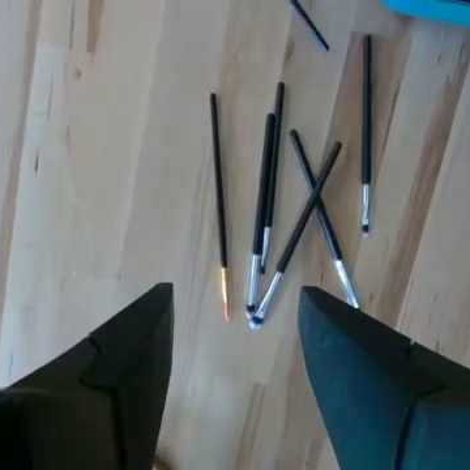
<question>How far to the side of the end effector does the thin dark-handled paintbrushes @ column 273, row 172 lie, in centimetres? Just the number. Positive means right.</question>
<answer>+4.1</answer>
